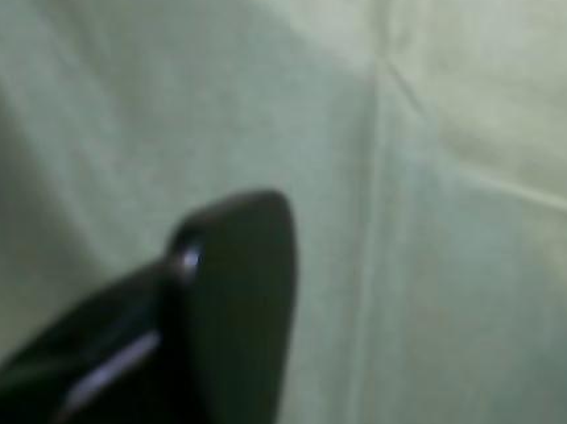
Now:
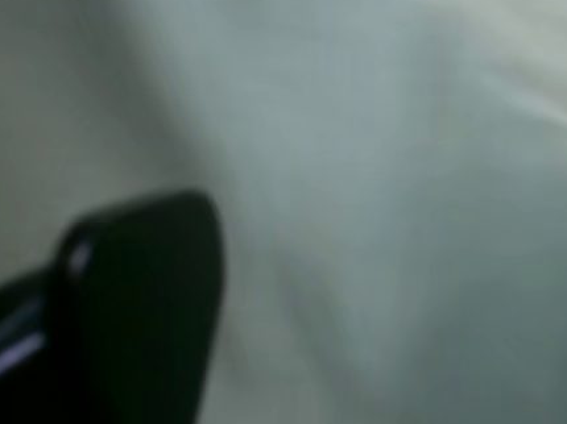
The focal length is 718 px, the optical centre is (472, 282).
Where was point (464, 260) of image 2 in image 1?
[410, 370]
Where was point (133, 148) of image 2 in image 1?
[17, 281]
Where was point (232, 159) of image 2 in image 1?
hidden
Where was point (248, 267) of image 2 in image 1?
hidden
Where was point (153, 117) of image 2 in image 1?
[38, 243]
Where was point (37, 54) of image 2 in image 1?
out of view
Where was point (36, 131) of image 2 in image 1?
out of view
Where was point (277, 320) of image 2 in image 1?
out of view
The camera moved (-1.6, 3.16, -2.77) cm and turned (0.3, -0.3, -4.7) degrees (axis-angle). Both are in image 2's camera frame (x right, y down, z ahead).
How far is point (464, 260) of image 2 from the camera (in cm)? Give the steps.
Same point in image 1: (410, 370)
Lens distortion: small
With the camera's turn undone = (410, 370) rotated by (-0.3, 0.3, 4.7) degrees = (407, 369)
Shift in y = 369 - 260 = 109 px
Pixels from centre = 369 - 282 = 87 px
Depth = (focal length * move down - pixels from centre * move ahead) / shift = (718 * 3.16 - 87 * (-2.77)) / 109 = (2268.88 - (-240.99)) / 109 = 2509.87 / 109 = 23.0 cm
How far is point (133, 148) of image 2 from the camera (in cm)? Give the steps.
Same point in image 1: (17, 281)
Lens distortion: small
With the camera's turn undone = (17, 281) rotated by (-0.3, 0.3, 4.7) degrees = (24, 248)
Shift in x = 24 - 133 = -109 px
Pixels from centre = 24 - 472 = -448 px
Depth = (focal length * move right - pixels from centre * move ahead) / shift = (718 * (-1.6) - (-448) * (-2.77)) / (-109) = (-1148.8 - 1240.96) / (-109) = -2389.76 / (-109) = 21.9 cm
